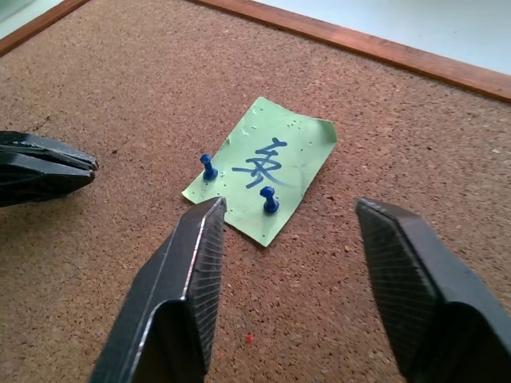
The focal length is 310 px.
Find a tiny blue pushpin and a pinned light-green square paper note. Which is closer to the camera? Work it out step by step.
Tiny blue pushpin: pixel (267, 191), depth: about 14.1 cm
Pinned light-green square paper note: pixel (268, 127), depth: about 16.9 cm
Compare the depths: 14.1 < 16.9
Closer to the camera: tiny blue pushpin
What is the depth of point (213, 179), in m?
0.158
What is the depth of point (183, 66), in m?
0.209
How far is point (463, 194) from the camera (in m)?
0.137
